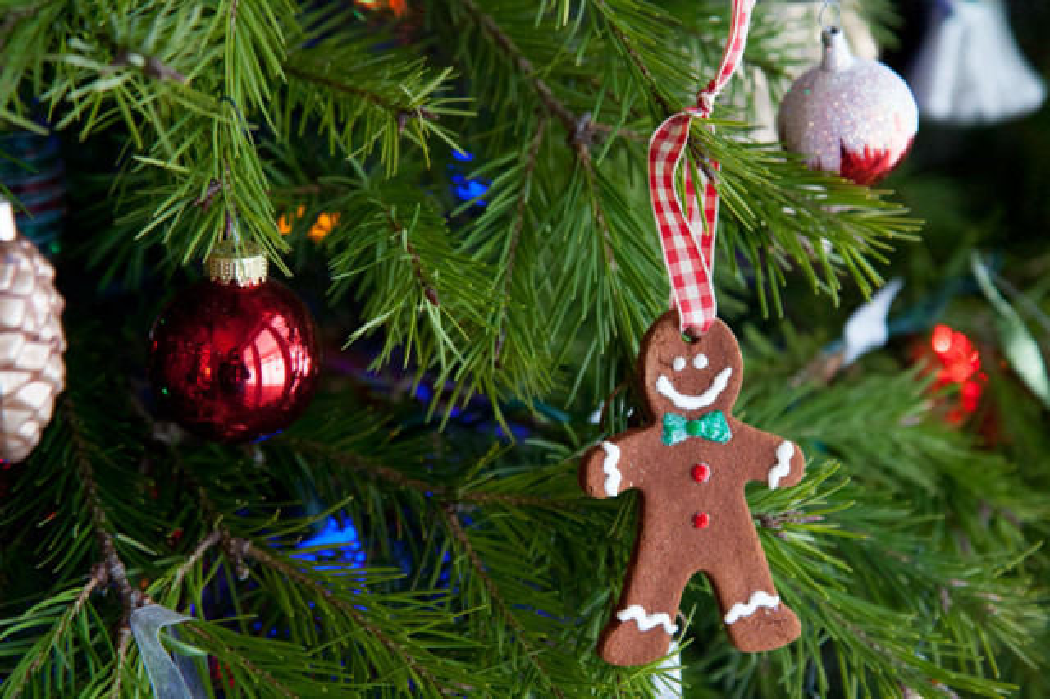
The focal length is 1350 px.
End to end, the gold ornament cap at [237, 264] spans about 1.8 cm.
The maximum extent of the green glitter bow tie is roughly 2.0 cm.
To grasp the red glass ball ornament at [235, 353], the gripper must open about 5.0 cm.
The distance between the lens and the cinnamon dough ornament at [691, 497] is 41.1 cm.
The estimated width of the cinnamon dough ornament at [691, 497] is 6.4 cm.
